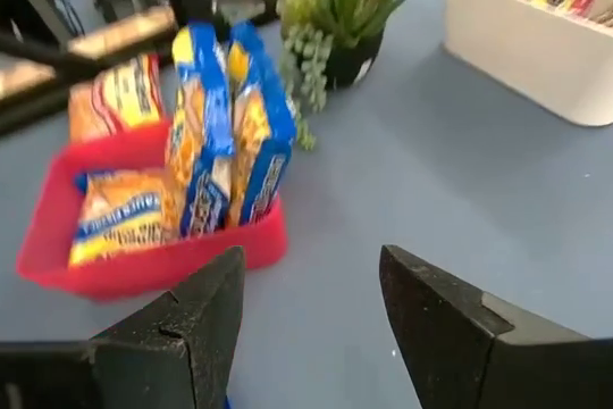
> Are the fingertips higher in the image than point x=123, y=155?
No.
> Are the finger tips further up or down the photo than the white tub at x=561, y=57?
Down.
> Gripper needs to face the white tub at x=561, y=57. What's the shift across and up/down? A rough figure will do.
Right 194mm and up 60mm.
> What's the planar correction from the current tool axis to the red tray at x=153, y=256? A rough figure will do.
Left 96mm and down 61mm.
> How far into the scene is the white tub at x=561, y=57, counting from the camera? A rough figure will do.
273mm.
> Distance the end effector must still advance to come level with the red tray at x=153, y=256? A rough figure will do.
115mm.
